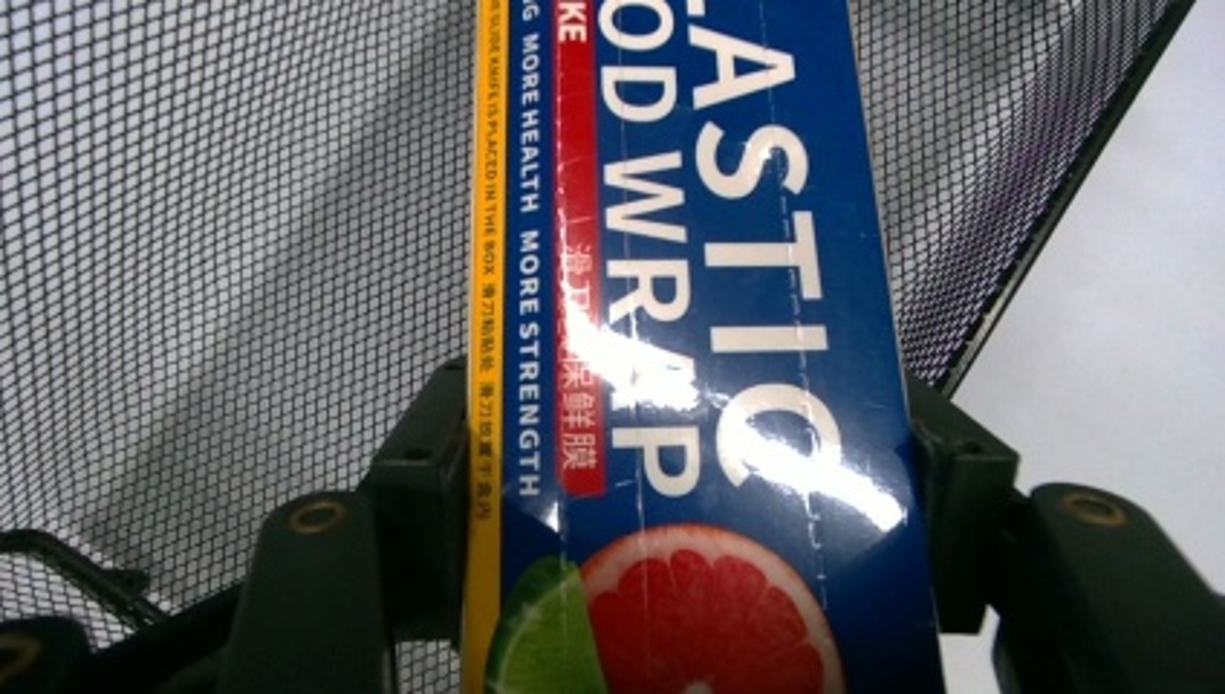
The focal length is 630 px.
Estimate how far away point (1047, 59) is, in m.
0.187
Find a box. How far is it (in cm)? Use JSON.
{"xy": [694, 542], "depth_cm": 6.6}
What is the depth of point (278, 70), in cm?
19.7
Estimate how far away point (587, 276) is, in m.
0.076
